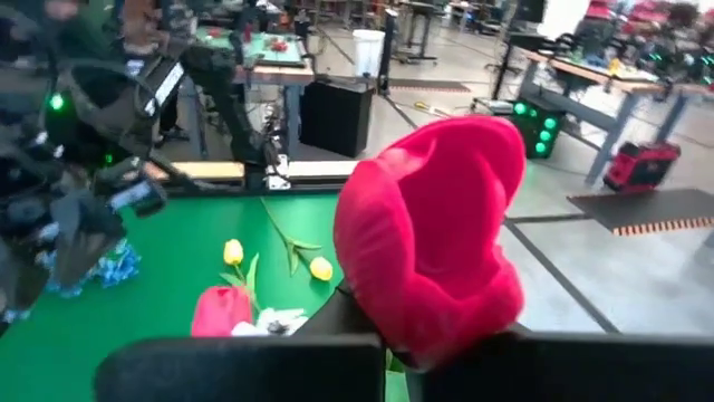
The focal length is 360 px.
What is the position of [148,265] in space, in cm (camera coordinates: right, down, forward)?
(-39.2, 12.8, 68.7)

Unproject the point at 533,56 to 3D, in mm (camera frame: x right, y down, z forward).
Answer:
(1722, -1360, 3465)

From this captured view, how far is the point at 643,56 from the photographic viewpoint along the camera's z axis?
305.3cm

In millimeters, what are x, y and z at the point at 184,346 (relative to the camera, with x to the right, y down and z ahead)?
(-17, 14, 35)

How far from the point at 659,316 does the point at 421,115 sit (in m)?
2.696

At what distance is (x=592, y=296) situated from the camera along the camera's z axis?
6.341 feet

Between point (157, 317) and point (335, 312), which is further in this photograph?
point (157, 317)

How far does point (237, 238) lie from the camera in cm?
78.0

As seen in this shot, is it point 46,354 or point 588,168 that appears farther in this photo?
point 588,168

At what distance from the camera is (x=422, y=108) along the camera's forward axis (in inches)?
161.49

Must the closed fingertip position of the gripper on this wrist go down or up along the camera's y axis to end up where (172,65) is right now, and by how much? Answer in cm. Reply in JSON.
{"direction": "up", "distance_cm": 21.2}

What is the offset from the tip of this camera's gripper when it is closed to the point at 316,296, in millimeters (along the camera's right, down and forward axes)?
(-82, 163, 558)

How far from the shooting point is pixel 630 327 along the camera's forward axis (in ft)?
5.836

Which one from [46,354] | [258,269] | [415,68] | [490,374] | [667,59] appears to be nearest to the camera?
[490,374]

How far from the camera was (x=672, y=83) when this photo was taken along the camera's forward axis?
2.830m

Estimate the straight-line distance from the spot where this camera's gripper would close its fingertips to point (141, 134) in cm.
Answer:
43.0

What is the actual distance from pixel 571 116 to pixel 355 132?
2231mm

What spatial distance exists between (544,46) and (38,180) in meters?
4.128

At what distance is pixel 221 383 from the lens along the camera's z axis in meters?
0.036

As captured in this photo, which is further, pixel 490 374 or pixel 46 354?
pixel 46 354

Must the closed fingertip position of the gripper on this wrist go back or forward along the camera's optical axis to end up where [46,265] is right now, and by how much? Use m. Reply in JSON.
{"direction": "forward", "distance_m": 0.198}

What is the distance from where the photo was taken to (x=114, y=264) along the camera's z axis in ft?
2.046

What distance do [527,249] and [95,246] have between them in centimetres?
232.6

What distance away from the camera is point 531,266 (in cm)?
209.3

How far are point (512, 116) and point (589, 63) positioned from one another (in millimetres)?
771

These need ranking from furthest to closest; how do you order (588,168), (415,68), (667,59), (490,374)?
(415,68) → (588,168) → (667,59) → (490,374)

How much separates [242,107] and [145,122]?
27.2 centimetres
